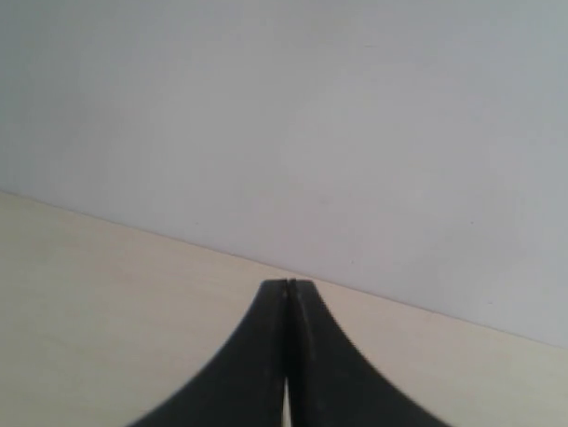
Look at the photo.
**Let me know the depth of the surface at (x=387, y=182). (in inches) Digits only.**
26.8

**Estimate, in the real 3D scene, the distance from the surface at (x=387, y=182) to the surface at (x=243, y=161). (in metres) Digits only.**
0.216

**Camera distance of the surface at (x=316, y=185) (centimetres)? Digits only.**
68.2

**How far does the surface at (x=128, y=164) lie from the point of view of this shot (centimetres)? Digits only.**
66.4

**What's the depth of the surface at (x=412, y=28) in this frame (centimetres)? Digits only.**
59.1

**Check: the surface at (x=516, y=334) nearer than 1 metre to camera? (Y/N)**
Y

